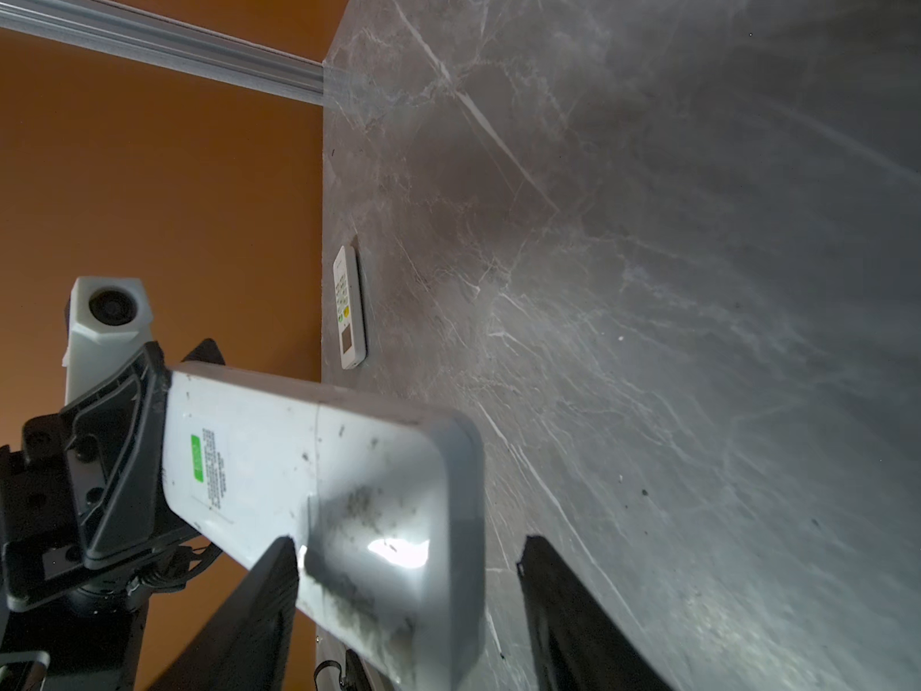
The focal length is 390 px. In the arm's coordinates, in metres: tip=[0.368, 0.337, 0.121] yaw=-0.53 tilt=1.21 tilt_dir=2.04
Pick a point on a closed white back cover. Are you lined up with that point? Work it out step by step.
Closed white back cover: at (394, 478)
Where the gripper would land, going straight down: (403, 556)
Error right in the picture ≈ 0.018 m (measured in the arm's xy plane; from this camera angle, the point appears left of the landing spot)
Error up in the picture ≈ 0.022 m
Picture right, in the arm's axes = (cos(yaw), sin(yaw)) = (cos(-0.53), sin(-0.53)) = (0.863, -0.506)
Picture up, in the arm's axes = (-sin(yaw), cos(yaw)) = (0.506, 0.863)
Move = error right · picture right + error up · picture up = 0.018 · (0.863, -0.506) + 0.022 · (0.506, 0.863) = (0.027, 0.010) m
Goal = tip + move = (0.368, 0.337) + (0.027, 0.010) = (0.395, 0.347) m
Length of the move = √(0.027² + 0.010²) = 0.029 m
Lined up (within 0.02 m)? 0.029 ≥ 0.02, so no
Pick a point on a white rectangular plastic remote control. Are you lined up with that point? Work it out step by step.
White rectangular plastic remote control: at (287, 467)
Where the gripper would land, going straight down: (403, 556)
Error right in the picture ≈ -0.015 m
Error up in the picture ≈ 0.019 m
Picture right, in the arm's axes = (cos(yaw), sin(yaw)) = (cos(-0.53), sin(-0.53)) = (0.863, -0.506)
Picture up, in the arm's axes = (-sin(yaw), cos(yaw)) = (0.506, 0.863)
Move = error right · picture right + error up · picture up = -0.015 · (0.863, -0.506) + 0.019 · (0.506, 0.863) = (-0.003, 0.024) m
Goal = tip + move = (0.368, 0.337) + (-0.003, 0.024) = (0.365, 0.361) m
Length of the move = √((-0.003)² + 0.024²) = 0.024 m
Lined up (within 0.02 m)? 0.024 ≥ 0.02, so no
